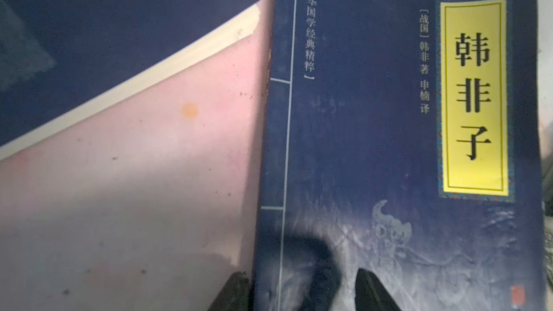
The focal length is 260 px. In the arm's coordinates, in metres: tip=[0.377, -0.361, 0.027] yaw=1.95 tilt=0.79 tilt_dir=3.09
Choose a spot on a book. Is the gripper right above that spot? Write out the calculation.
Book: pixel (361, 141)
Where the gripper would land: (301, 275)
Offset right in the image ≈ 0.028 m
Offset up in the image ≈ 0.048 m
Image right, in the arm's axes = (cos(yaw), sin(yaw)) = (cos(1.95), sin(1.95)) = (-0.370, 0.929)
Image up, in the arm's axes = (-sin(yaw), cos(yaw)) = (-0.929, -0.370)
Move = offset right × image right + offset up × image up = 0.028 × (-0.370, 0.929) + 0.048 × (-0.929, -0.370) = (-0.055, 0.008) m
Goal = tip + move = (0.377, -0.361) + (-0.055, 0.008) = (0.322, -0.353) m
Length of the move = √((-0.055)² + 0.008²) = 0.056 m
Lined up (within 0.02 m)? 0.056 ≥ 0.02, so no
